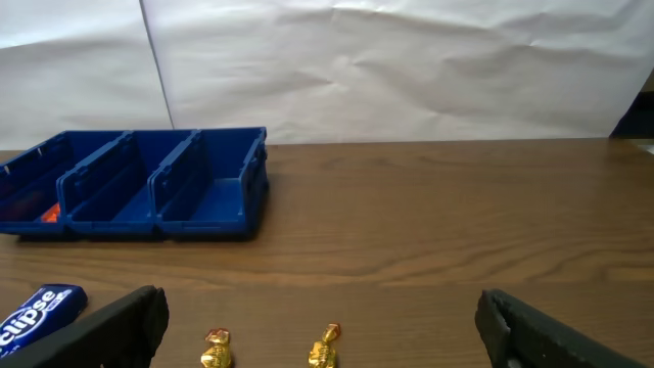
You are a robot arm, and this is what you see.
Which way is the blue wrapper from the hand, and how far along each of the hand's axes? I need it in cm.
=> 22.8 centimetres left, 14.5 centimetres down, 11.6 centimetres forward
